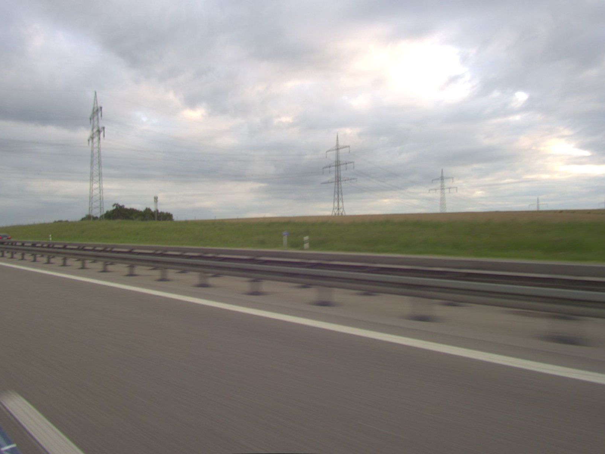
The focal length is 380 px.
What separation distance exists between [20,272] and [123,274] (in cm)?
417

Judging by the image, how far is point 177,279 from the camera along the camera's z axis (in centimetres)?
1216

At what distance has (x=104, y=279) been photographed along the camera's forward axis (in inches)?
455

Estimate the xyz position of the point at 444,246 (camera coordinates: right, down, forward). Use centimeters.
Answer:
(883, 120, 2433)

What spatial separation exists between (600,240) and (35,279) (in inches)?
1033

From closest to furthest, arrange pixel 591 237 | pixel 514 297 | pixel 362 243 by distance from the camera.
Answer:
pixel 514 297 → pixel 591 237 → pixel 362 243

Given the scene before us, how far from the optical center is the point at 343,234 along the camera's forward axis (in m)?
33.8

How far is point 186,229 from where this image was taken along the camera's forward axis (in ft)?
165

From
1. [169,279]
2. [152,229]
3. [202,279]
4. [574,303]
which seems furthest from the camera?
[152,229]

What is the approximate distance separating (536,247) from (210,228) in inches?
1413

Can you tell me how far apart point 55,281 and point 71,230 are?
2769 inches

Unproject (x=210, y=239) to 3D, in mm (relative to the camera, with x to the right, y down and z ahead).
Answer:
(-9779, 1267, 39298)

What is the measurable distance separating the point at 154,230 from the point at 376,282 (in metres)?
51.7

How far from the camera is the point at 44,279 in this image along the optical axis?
1129 centimetres

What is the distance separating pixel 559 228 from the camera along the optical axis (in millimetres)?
25761

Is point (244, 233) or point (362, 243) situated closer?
point (362, 243)

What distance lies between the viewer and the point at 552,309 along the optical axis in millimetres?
5172

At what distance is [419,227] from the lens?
106ft

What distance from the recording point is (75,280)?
10872mm

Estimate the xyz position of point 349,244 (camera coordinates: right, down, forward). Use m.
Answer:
(3.28, 1.22, 26.67)

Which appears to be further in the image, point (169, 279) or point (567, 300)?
point (169, 279)

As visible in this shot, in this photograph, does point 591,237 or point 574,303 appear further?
point 591,237

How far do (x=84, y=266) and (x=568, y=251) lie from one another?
78.7 ft
